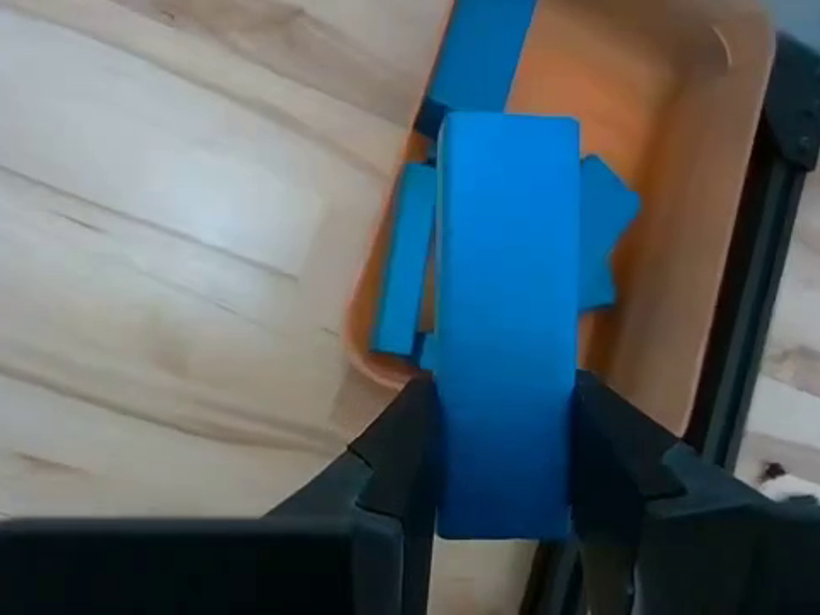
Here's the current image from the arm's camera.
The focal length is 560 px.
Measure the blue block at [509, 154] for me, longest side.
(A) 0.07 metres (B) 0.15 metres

A

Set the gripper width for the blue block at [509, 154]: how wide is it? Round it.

0.02 metres

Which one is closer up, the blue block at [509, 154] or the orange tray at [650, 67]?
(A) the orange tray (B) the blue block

B

